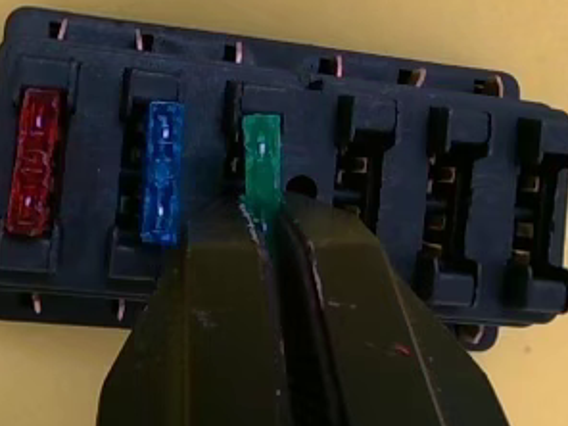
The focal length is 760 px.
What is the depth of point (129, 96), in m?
0.107
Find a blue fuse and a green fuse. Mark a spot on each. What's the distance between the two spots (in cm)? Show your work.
Blue fuse: at (164, 127), depth ~ 10.6 cm
Green fuse: at (261, 129), depth ~ 10.5 cm
Gap across the image ~ 1.4 cm
Depth gap = 10.6 - 10.5 = 0.1 cm
Straight-line distance = sqrt(gap across the image**2 + depth gap**2) = sqrt(1.4**2 + 0.1**2) = 1.4 cm
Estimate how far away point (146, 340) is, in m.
0.069
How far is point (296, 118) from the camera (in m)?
0.114
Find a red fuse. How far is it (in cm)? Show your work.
Location: (39, 119)
Edges: (26, 237), (42, 90)
Size in the image = sqrt((42 - 26)**2 + (237 - 90)**2) = 148 px
Physical size ~ 2.0 cm
Distance from the camera = focal length * physical size / size in the image = 760 * 2.0 / 148 = 10.3 cm
